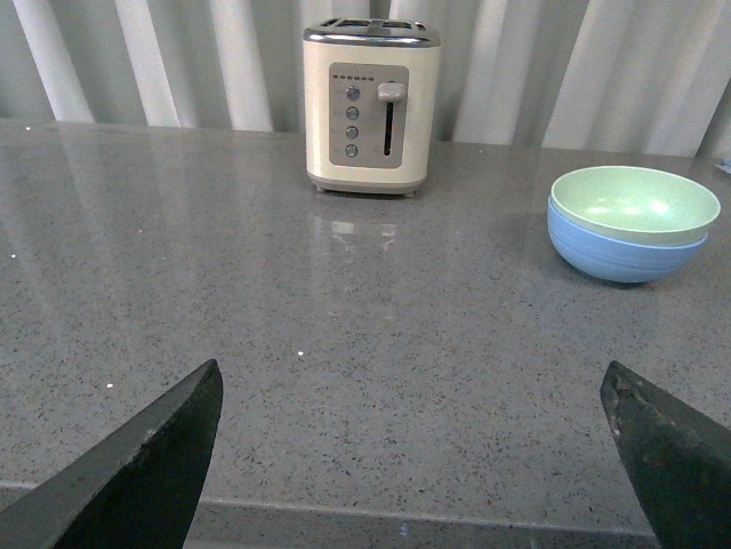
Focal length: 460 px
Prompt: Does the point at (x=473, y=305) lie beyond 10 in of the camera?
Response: Yes

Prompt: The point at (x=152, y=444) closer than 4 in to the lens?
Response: Yes

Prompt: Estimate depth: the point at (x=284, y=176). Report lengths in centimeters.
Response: Around 63.8 cm

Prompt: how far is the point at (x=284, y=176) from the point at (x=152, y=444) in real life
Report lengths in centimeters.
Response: Around 59.7 cm

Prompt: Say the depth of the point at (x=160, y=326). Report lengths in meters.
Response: Around 0.344 m

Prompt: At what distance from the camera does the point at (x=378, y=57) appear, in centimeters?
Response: Around 46.8 cm

